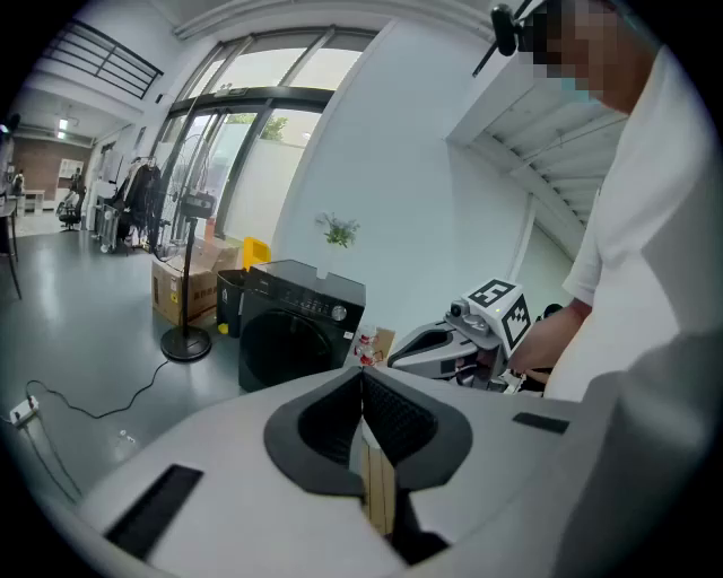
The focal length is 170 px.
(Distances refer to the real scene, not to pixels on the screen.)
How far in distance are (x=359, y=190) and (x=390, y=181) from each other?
265 mm

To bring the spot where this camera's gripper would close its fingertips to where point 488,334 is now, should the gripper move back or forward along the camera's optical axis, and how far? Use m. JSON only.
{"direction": "forward", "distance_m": 0.067}

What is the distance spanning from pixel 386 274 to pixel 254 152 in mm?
2070

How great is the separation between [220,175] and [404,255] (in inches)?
91.99

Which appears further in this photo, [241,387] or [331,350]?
[241,387]

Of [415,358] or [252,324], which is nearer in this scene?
[415,358]

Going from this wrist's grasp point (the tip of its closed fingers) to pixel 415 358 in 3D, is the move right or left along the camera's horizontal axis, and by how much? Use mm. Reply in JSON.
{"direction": "right", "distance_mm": 55}

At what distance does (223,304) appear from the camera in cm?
124.1

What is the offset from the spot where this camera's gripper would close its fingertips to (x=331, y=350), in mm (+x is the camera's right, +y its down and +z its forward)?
(-144, 251, 674)

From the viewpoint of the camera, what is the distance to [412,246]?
1.356 meters

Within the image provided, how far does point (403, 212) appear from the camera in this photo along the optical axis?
1.310 metres

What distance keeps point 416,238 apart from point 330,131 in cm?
124.8

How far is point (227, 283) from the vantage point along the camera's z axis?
1.148 meters

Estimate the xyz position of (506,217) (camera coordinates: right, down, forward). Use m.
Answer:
(1.419, -0.678, 1.283)

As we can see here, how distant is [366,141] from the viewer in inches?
47.92

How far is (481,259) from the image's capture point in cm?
137.0

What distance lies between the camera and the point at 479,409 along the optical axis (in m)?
0.054

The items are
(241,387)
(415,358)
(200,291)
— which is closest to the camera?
(415,358)

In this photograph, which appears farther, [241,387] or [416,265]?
[416,265]

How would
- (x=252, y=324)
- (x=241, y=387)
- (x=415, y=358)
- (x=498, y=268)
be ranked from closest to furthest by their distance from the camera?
1. (x=415, y=358)
2. (x=252, y=324)
3. (x=241, y=387)
4. (x=498, y=268)

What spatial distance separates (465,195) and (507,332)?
1.585 m

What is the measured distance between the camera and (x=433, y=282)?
4.637 feet

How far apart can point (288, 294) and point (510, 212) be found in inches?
79.44

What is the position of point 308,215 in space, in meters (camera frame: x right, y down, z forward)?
(-0.430, -0.612, 1.350)

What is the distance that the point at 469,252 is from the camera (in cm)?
135.6

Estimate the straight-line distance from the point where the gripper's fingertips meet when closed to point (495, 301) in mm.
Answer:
177

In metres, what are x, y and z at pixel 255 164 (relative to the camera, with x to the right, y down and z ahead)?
(-1.188, -1.410, 1.523)
